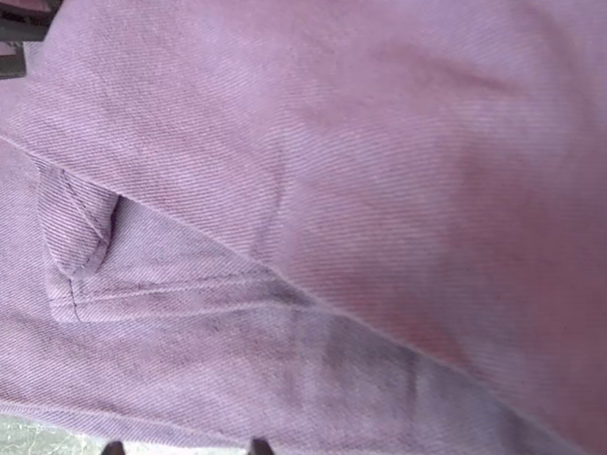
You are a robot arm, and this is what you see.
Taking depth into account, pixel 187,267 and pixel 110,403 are 6.6 cm apart.
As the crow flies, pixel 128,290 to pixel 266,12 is 11.0 cm.
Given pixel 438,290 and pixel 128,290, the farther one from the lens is pixel 128,290.
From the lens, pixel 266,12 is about 16.0 cm away.
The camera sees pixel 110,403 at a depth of 18.2 cm.
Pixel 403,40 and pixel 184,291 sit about 11.0 cm from each other.
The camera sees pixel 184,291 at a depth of 17.3 cm.
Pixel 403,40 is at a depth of 15.8 cm.
